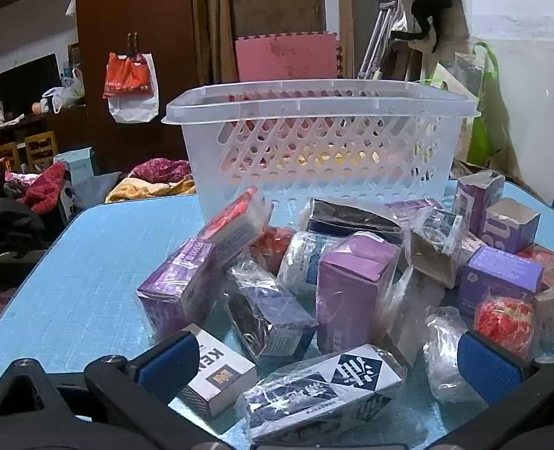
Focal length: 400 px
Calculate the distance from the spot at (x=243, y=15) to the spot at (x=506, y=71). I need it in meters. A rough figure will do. Taking depth into account, the spot at (x=243, y=15) and the spot at (x=506, y=71) are 2.13 meters apart.
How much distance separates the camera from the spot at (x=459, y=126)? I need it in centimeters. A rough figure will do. The camera is separated from the spot at (x=459, y=126) by 33 centimeters.
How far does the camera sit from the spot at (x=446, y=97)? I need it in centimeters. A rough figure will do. The distance from the camera to the spot at (x=446, y=97) is 39 centimeters.
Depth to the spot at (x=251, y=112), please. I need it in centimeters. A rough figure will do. The range from the camera to the spot at (x=251, y=112) is 31 centimeters.
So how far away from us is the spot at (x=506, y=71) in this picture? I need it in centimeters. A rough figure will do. The camera is separated from the spot at (x=506, y=71) by 98 centimeters.
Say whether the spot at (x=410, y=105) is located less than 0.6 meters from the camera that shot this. yes
